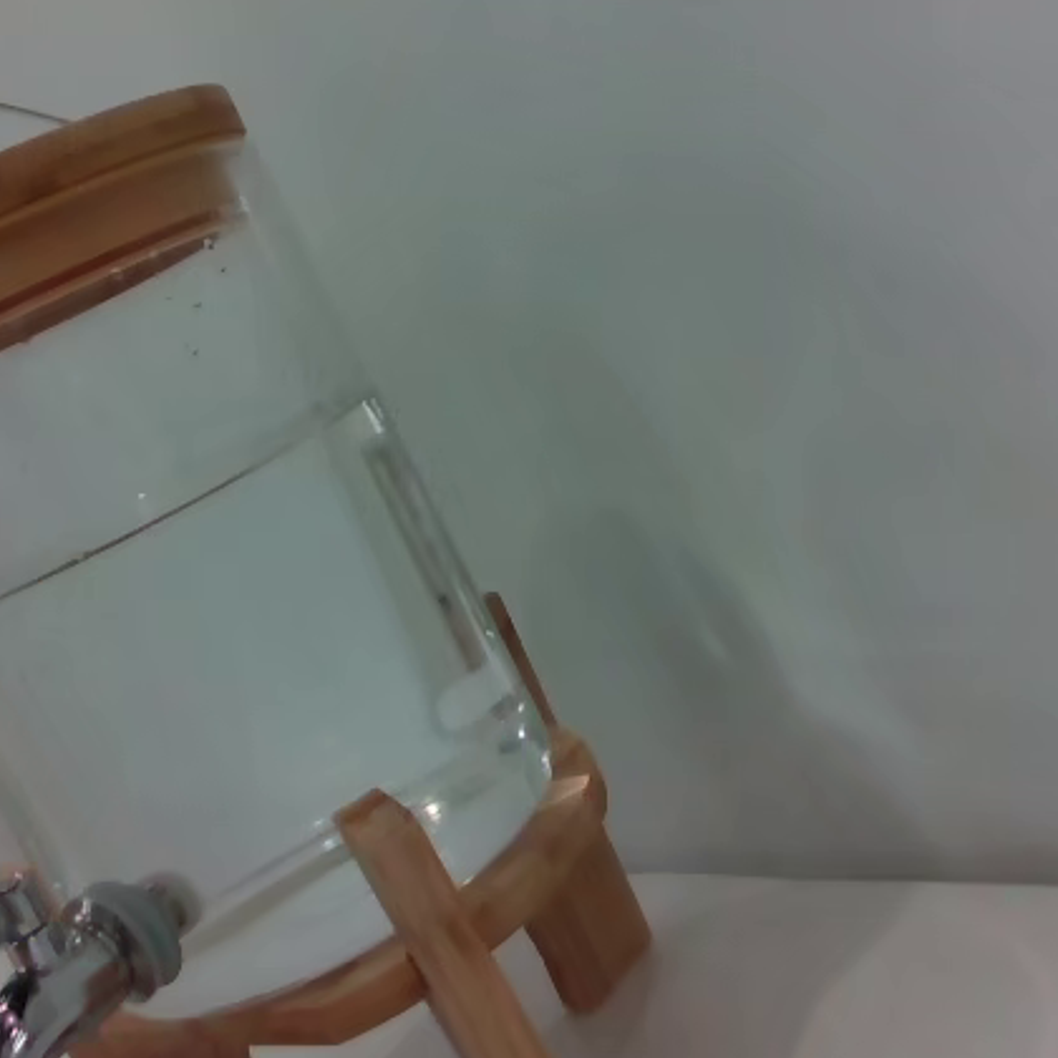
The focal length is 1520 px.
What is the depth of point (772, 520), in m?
0.490
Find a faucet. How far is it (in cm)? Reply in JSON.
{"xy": [102, 950], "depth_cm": 39.5}
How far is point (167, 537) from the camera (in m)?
0.384
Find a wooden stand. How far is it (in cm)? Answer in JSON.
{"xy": [454, 943], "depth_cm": 36.7}
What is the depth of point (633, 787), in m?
0.596
